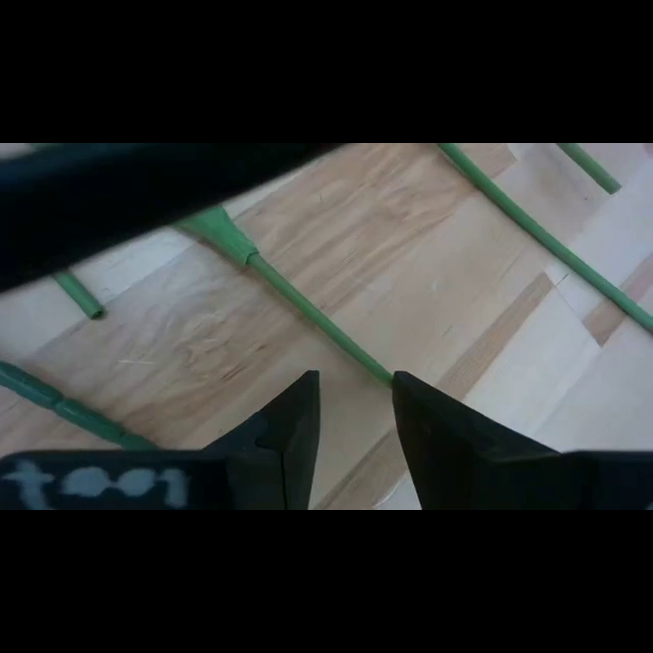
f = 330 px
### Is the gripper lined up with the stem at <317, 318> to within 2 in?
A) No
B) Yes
B

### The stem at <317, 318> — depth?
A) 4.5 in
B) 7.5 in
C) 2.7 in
A

